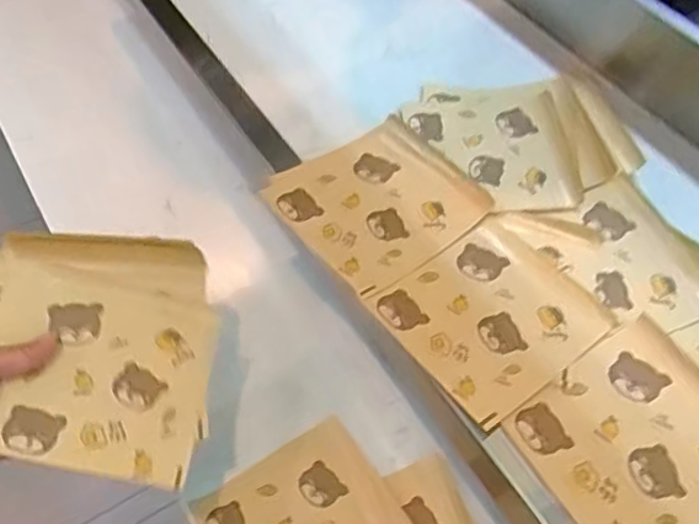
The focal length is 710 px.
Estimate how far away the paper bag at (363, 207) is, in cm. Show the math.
Opposite edges: (315, 158), (419, 268)
True size ~ 12.8 cm
Apparent size = sqrt((419 - 315)**2 + (268 - 158)**2) = 151 px
Distance from the camera = focal length * true size / apparent size = 710 * 12.8 / 151 = 60.2 cm
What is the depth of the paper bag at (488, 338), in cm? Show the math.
Opposite edges: (438, 255), (552, 380)
True size ~ 12.7 cm
Apparent size = sqrt((552 - 438)**2 + (380 - 255)**2) = 169 px
Distance from the camera = focal length * true size / apparent size = 710 * 12.7 / 169 = 53.4 cm
